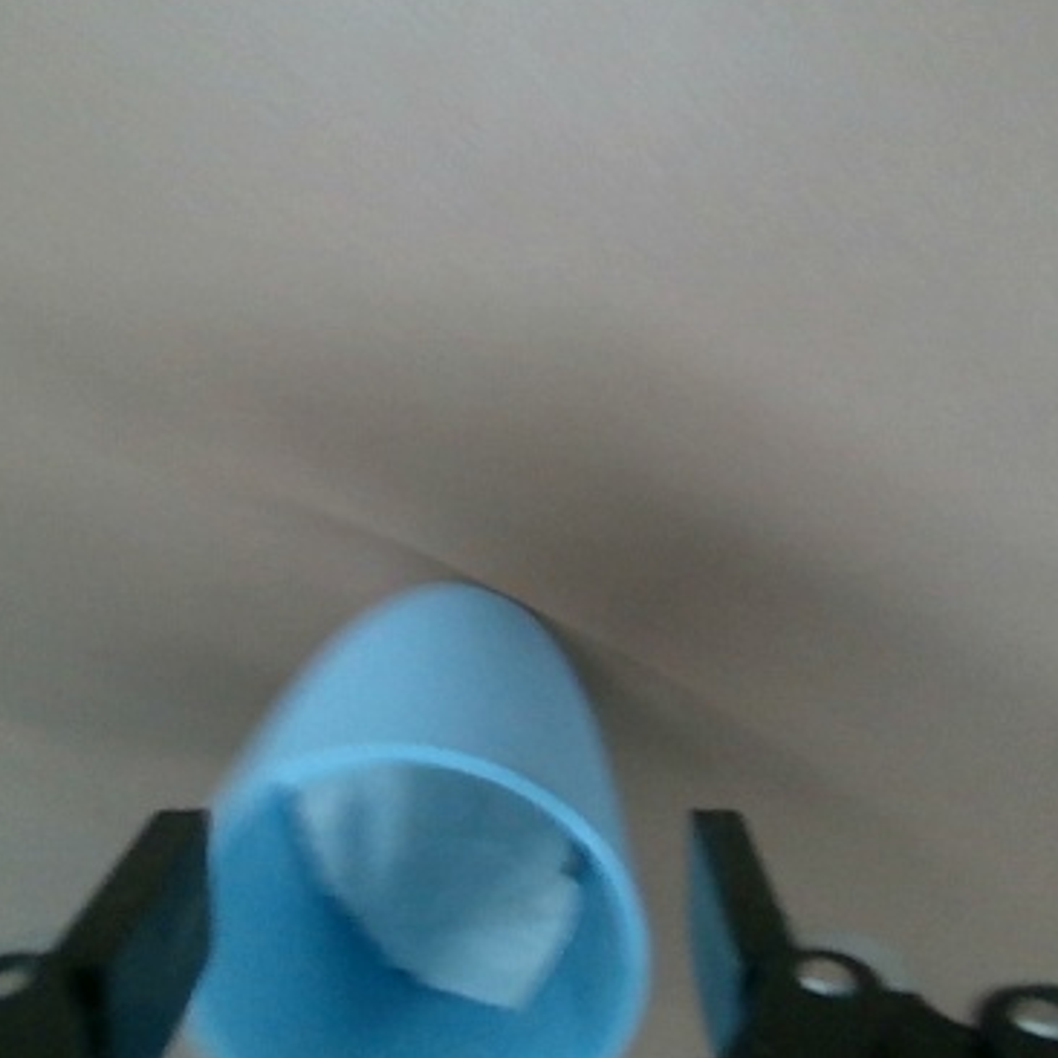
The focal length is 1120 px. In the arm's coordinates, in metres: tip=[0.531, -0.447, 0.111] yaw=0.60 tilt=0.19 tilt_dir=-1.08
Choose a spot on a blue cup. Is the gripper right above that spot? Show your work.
Blue cup: at (446, 689)
Going straight down, the gripper lands at: (468, 688)
Offset right in the picture ≈ -0.004 m
Offset up in the picture ≈ 0.004 m
Picture right, in the arm's axes = (cos(yaw), sin(yaw)) = (cos(0.60), sin(0.60)) = (0.825, 0.565)
Picture up, in the arm's axes = (-sin(yaw), cos(yaw)) = (-0.565, 0.825)
Move = offset right * picture right + offset up * picture up = -0.004 * (0.825, 0.565) + 0.004 * (-0.565, 0.825) = (-0.006, 0.001) m
Goal = tip + move = (0.531, -0.447) + (-0.006, 0.001) = (0.525, -0.446) m
Distance to move = sqrt((-0.006)^2 + 0.001^2) = 0.006 m
Lined up (within 0.02 m)? 0.006 < 0.02, so yes
